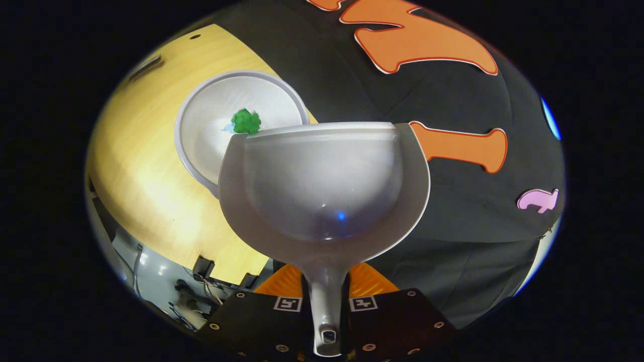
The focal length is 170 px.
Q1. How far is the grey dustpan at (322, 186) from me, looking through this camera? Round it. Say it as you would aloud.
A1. seven inches

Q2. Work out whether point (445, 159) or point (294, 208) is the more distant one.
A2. point (445, 159)

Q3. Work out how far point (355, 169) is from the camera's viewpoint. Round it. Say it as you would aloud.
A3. seven inches

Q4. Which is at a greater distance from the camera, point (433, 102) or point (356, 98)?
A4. point (356, 98)

